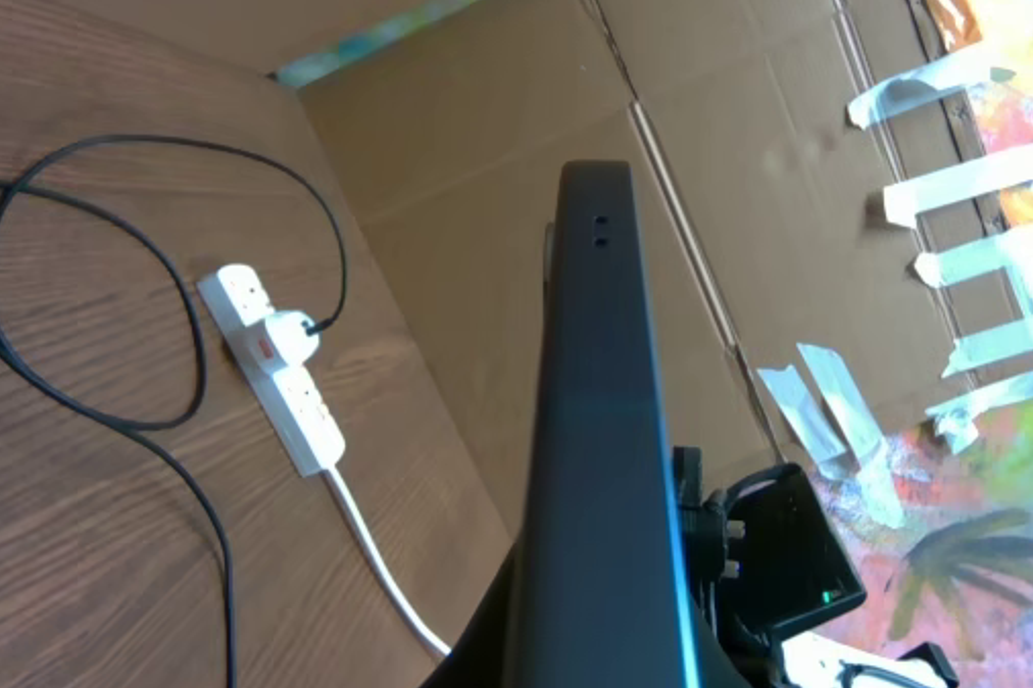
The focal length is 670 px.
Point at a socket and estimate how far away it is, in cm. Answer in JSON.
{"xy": [235, 295], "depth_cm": 59.3}
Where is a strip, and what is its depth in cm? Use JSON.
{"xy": [1005, 168], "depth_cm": 93.4}
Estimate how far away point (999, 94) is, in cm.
91.5
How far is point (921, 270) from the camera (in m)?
0.964
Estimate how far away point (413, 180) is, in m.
0.984
